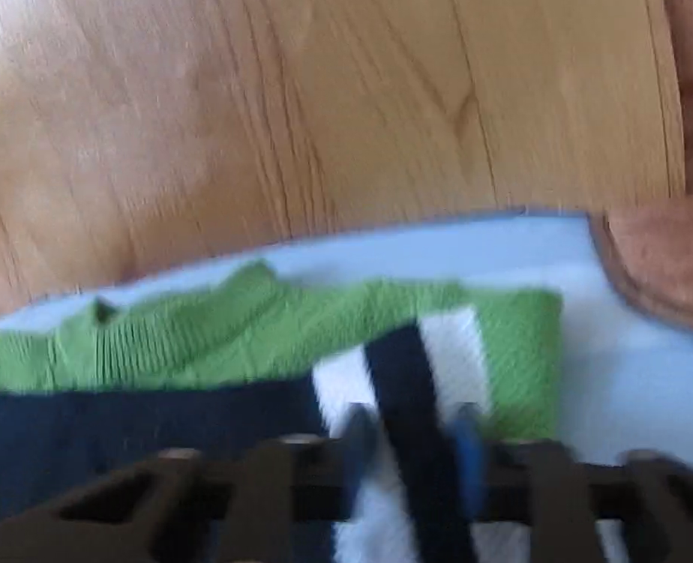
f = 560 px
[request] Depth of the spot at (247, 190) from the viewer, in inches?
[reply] 10.3 inches
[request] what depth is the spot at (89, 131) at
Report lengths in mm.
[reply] 255 millimeters
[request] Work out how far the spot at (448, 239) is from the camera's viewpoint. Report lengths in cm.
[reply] 25.2 centimeters
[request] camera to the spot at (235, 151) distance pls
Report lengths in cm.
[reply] 24.9 centimeters
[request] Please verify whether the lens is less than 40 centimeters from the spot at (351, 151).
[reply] yep
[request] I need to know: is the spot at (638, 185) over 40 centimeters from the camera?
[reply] nope
